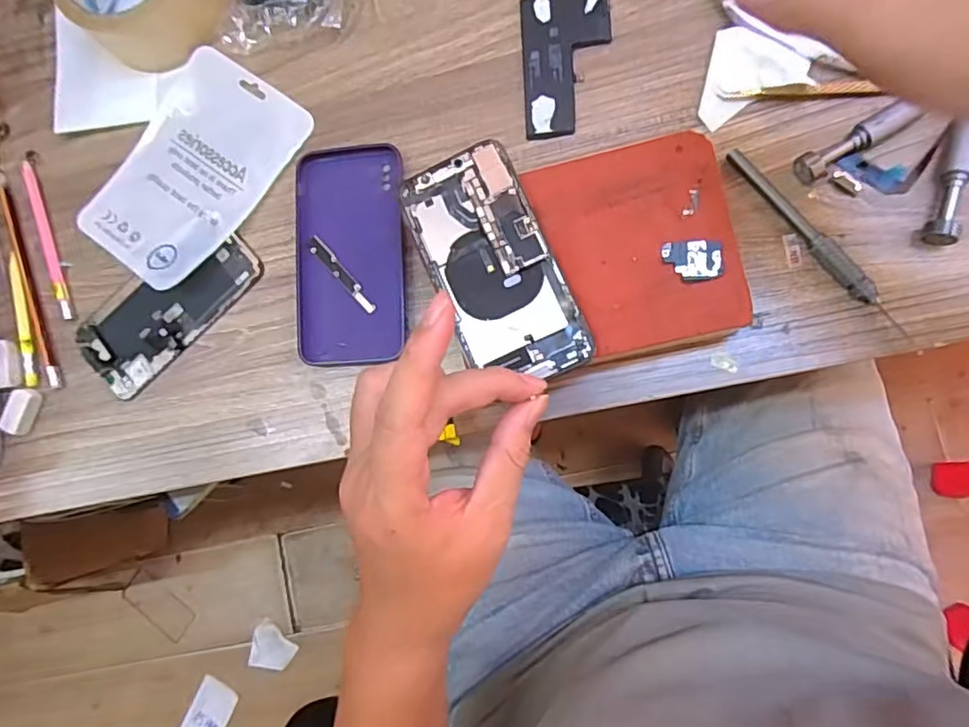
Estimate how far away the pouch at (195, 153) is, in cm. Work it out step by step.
Edges: (257, 76), (117, 260)
True size across the view ≈ 16.1 cm
Size in the image = √((257 − 117)² + (260 − 76)²) = 231 px
Focal length ≈ 600 px
Distance = focal length × true size ÷ size in the image = 600 × 16.1 ÷ 231 = 41.8 cm
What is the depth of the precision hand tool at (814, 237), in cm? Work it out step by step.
Edges: (729, 150), (909, 339)
True size across the view ≈ 15.3 cm
Size in the image = √((909 − 729)² + (339 − 150)²) = 261 px
Distance = focal length × true size ÷ size in the image = 600 × 15.3 ÷ 261 = 35.2 cm
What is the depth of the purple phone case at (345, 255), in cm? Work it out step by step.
Edges: (347, 146), (352, 365)
True size across the view ≈ 14.5 cm
Size in the image = √((352 − 347)² + (365 − 146)²) = 219 px
Distance = focal length × true size ÷ size in the image = 600 × 14.5 ÷ 219 = 39.7 cm
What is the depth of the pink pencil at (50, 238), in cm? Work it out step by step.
Edges: (25, 157), (68, 321)
True size across the view ≈ 12.3 cm
Size in the image = √((68 − 25)² + (321 − 157)²) = 170 px
Distance = focal length × true size ÷ size in the image = 600 × 12.3 ÷ 170 = 43.4 cm
